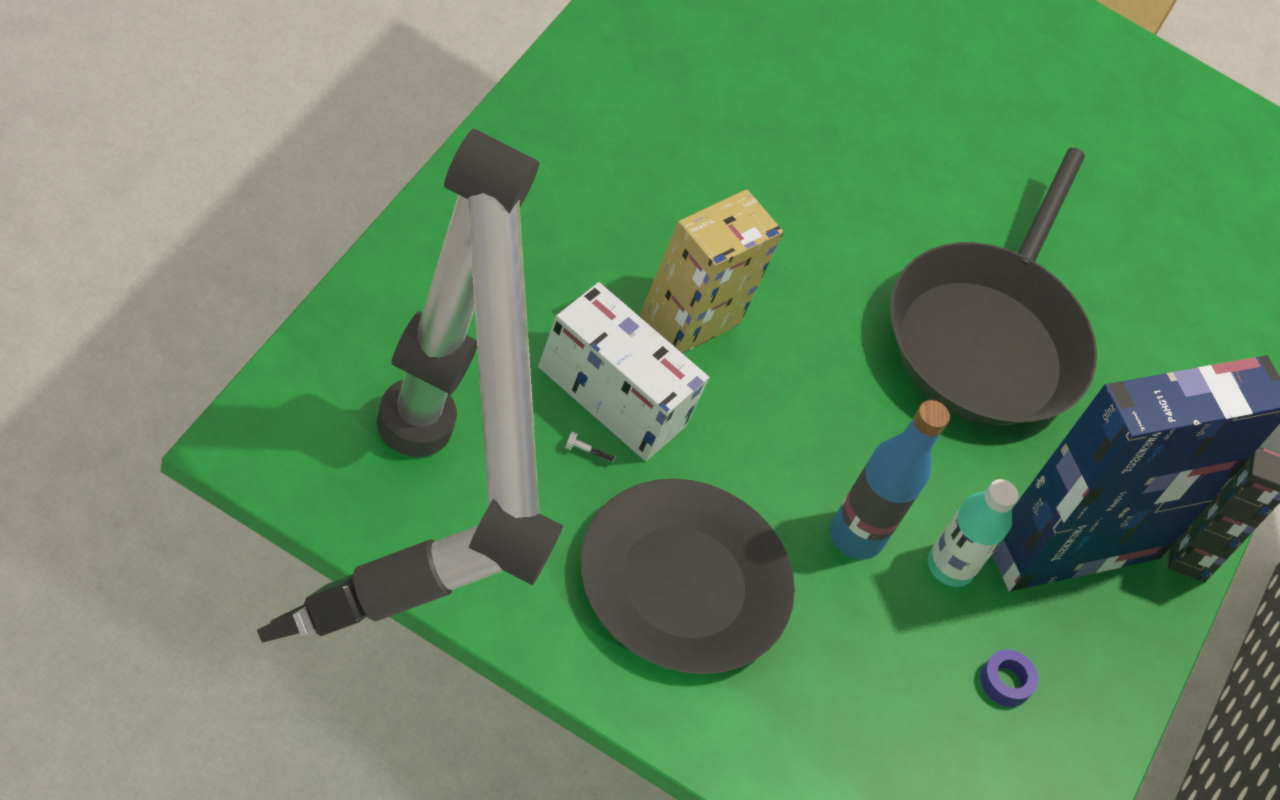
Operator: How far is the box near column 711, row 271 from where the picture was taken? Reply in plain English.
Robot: I'd say 2.18 meters.
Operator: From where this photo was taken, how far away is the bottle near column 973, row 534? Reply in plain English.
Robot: The depth is 2.15 meters.
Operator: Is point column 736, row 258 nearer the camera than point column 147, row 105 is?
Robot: Yes
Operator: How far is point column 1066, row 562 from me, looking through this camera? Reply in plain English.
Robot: Around 2.22 meters.
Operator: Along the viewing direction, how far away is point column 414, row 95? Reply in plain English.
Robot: Looks like 3.46 meters.
